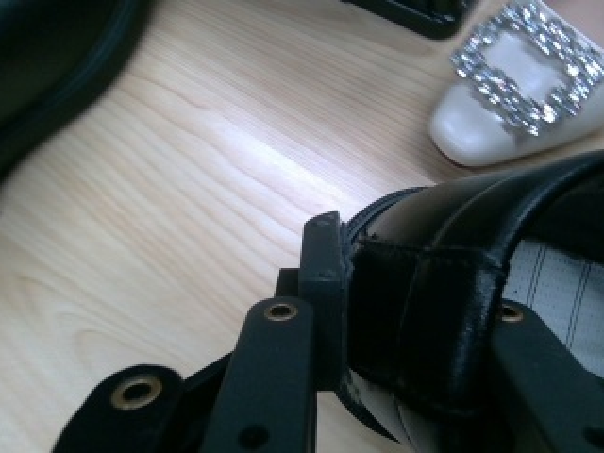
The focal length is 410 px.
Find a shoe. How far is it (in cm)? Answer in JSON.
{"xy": [557, 63], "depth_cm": 16.9}
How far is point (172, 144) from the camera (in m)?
0.224
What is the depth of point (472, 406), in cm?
6.6
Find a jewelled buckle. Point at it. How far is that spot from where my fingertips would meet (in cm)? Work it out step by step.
Where the fingertips would meet: pixel (367, 250), depth: about 11.2 cm
Jewelled buckle: pixel (531, 116), depth: about 17.2 cm
Forward = object depth - fingertip depth = 17.2 - 11.2 = 6.0 cm
Right of the fingertips: about 7.4 cm
Down from the fingertips: about -5.3 cm
Distance = sqrt(forward^2 + right^2 + down^2) = sqrt(6.0^2 + 7.4^2 + (-5.3)^2) = 10.9 cm
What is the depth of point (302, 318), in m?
0.073
